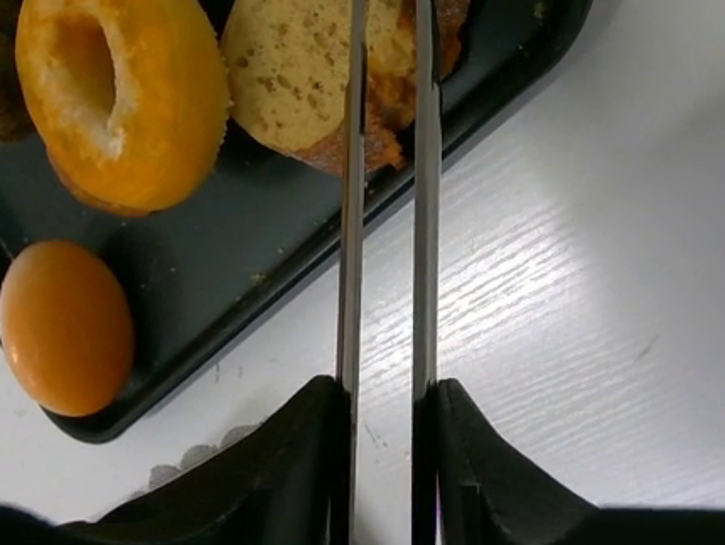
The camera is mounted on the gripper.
Looking through the camera, point (127, 365) is about 0.337 meters away.
Relative to point (324, 316), point (2, 205) is further back by 0.091 meters.
Looking through the camera, point (339, 388) is about 0.140 meters away.
